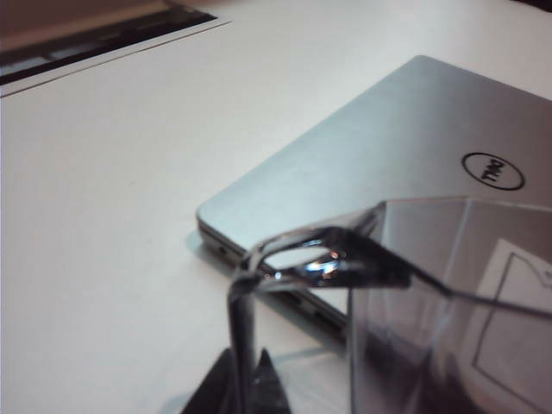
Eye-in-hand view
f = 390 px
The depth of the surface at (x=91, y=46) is 0.372 m.
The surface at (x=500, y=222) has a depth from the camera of 0.229 m.
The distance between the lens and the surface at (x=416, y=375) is 0.177 m.
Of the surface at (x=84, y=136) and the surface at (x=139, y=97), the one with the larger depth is the surface at (x=139, y=97).
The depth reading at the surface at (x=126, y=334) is 0.169 m.
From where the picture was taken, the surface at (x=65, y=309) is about 0.174 m away.
